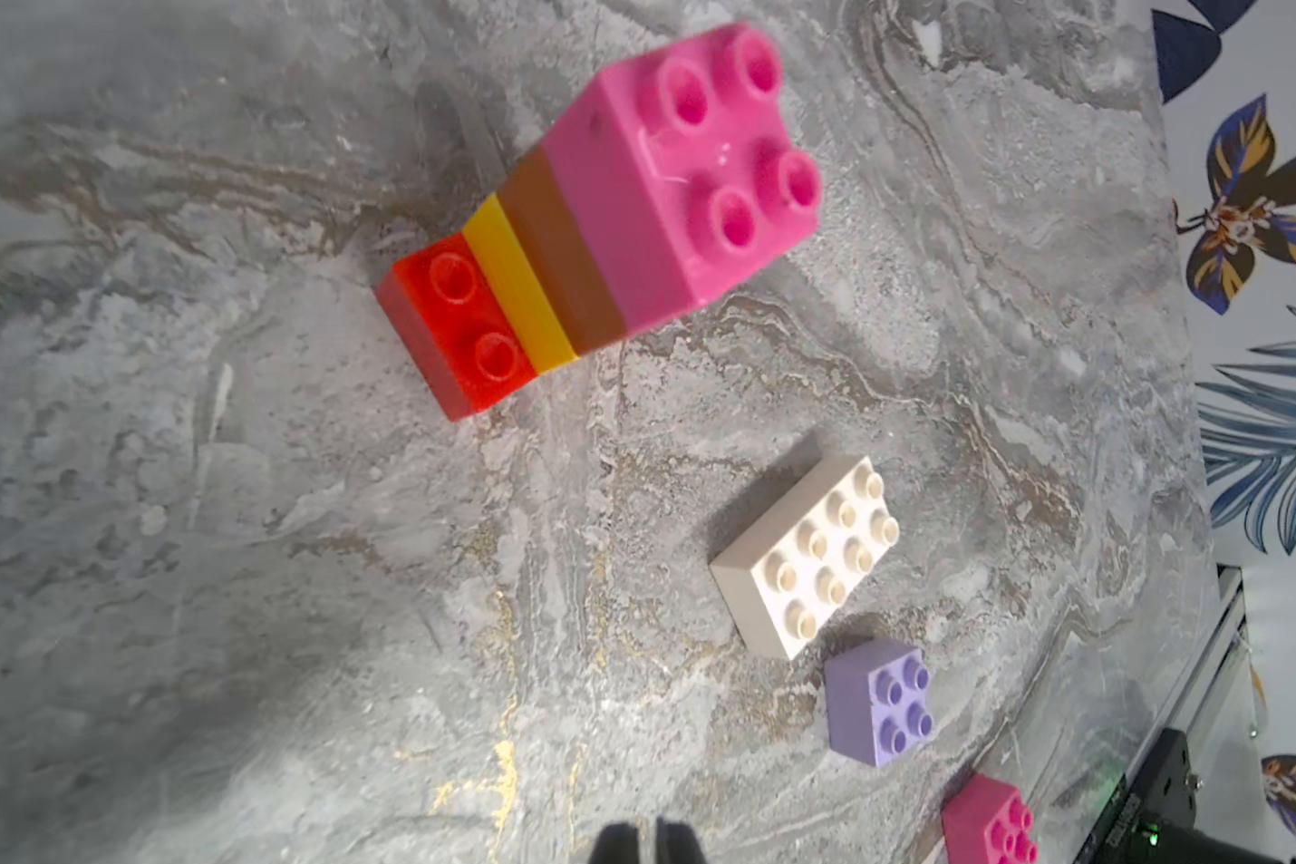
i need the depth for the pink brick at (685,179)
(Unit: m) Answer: Around 0.086 m.
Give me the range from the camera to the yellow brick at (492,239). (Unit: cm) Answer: I'd estimate 11.4 cm.
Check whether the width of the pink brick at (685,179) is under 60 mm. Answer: Yes.
